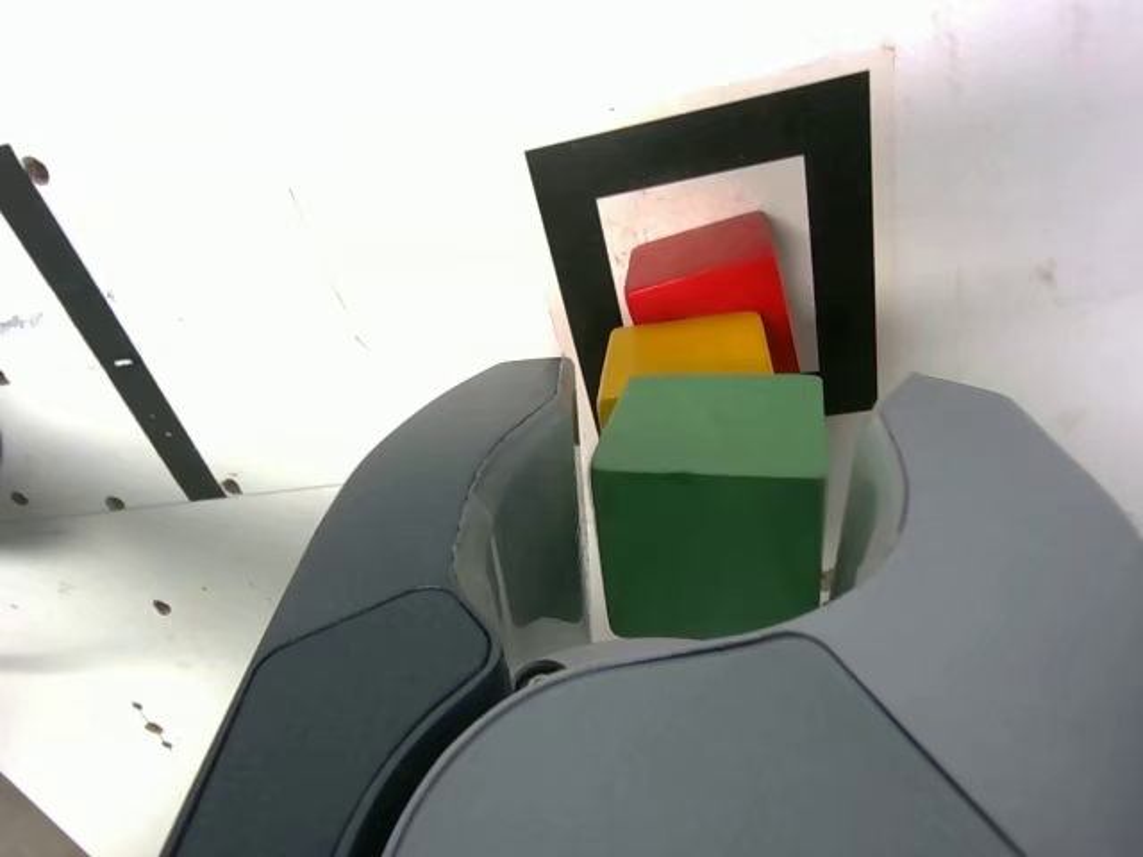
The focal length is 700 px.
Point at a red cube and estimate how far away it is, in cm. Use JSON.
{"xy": [717, 268], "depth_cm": 18.1}
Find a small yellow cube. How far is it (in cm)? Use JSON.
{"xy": [708, 343], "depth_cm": 17.4}
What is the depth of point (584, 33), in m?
0.190
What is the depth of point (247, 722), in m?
0.063
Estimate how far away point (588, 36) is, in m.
0.191
